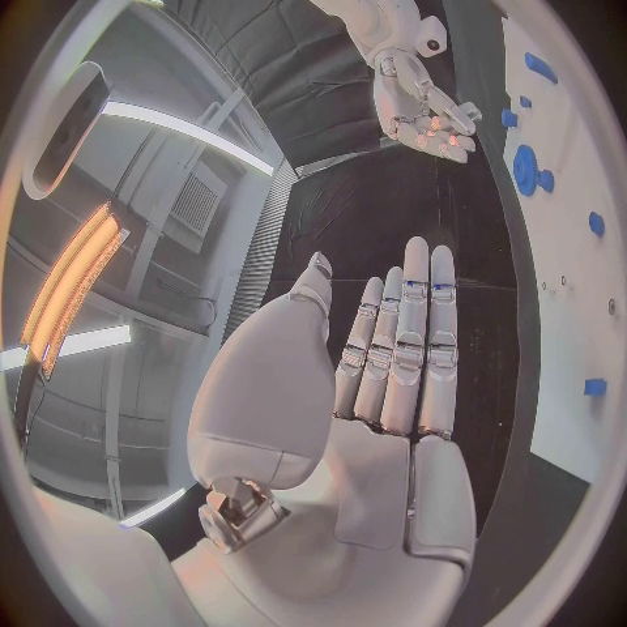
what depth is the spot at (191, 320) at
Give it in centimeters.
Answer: Roughly 170.0 centimeters from the viewpoint.
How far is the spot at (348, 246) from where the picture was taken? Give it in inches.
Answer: The depth is 36.3 inches.
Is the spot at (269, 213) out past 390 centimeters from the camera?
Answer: No.
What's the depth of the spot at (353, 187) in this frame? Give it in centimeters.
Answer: Somewhere near 98.8 centimeters.
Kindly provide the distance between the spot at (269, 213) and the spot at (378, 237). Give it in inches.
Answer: It comes to 46.8 inches.
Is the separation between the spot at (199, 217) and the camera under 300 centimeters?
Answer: Yes.
